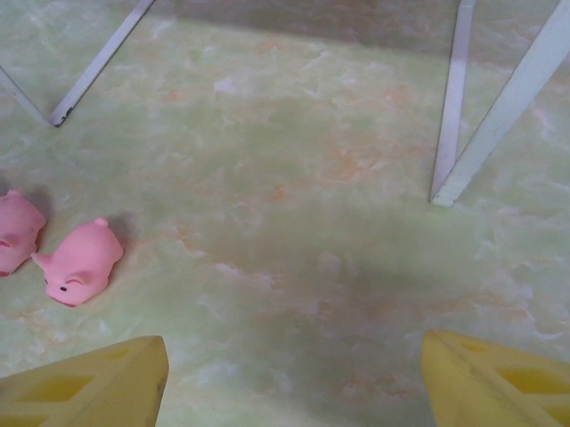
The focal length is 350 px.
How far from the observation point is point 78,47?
0.985 feet

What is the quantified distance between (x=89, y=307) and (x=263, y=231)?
0.354 feet

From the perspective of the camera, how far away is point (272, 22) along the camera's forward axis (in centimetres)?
30.3

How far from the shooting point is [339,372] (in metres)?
0.174

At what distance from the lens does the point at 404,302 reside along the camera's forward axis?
189mm

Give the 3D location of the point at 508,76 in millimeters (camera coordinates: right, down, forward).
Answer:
(168, -105, 260)

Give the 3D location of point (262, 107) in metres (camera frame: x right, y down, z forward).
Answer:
(-0.019, -0.080, 0.258)

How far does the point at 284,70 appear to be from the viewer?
274 mm

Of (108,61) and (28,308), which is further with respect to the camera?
(108,61)

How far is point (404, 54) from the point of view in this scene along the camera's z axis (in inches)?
10.89

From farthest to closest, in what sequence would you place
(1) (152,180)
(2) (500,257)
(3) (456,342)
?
(1) (152,180) > (2) (500,257) > (3) (456,342)

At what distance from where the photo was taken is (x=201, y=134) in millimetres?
249

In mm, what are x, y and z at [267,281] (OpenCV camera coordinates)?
(-11, 38, 198)

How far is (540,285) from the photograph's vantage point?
189mm

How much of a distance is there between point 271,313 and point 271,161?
101mm

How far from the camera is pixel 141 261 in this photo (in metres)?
0.207

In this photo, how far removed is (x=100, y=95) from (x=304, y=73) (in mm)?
162

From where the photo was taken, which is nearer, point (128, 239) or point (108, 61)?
point (128, 239)

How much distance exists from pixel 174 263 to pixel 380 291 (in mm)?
120

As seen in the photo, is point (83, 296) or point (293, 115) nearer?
point (83, 296)

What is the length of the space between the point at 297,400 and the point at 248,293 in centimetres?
6.0

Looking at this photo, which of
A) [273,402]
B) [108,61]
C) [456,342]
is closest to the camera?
[456,342]

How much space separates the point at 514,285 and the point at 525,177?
0.075 m
